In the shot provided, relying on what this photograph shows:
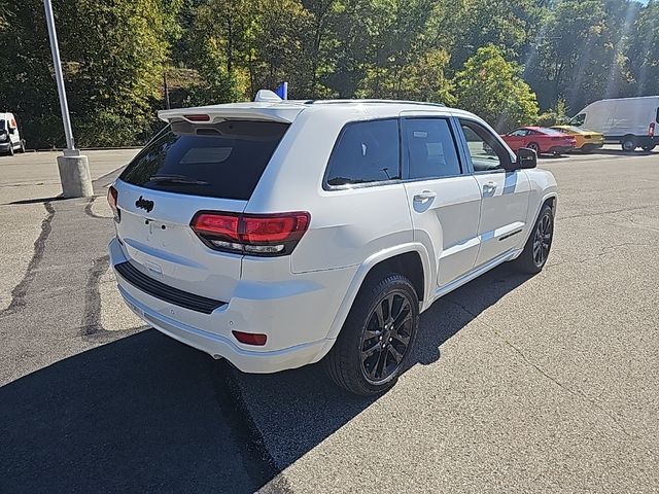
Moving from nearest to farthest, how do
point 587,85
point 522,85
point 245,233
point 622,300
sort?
point 245,233
point 622,300
point 522,85
point 587,85

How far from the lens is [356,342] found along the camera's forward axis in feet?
8.80

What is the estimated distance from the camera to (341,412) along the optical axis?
9.05 feet

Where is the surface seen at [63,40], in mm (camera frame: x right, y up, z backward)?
(-14081, 10921, -24672)

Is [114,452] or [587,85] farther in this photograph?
[587,85]

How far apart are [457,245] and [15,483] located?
2989 millimetres

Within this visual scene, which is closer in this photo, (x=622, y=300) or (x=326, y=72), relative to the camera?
(x=622, y=300)

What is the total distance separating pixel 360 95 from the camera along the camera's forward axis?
31656 millimetres

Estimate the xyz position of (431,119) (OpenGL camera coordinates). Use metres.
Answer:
(0.76, 0.94, -3.44)

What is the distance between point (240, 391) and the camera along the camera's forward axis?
2934 mm

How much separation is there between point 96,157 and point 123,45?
9194 mm

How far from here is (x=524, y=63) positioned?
52.2 m

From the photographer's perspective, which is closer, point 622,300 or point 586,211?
point 622,300

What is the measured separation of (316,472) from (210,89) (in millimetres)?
30655

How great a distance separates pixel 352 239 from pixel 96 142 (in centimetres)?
2616

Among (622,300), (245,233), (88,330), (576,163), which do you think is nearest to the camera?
(245,233)

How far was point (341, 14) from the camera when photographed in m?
29.7

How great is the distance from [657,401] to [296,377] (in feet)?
7.40

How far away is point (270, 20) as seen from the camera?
29.8 metres

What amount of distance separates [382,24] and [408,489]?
3205 centimetres

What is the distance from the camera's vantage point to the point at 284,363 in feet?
7.91

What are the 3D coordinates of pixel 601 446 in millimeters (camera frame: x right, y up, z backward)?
(1451, -1061, -2484)

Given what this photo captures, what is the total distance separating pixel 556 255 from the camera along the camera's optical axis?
5.82 metres
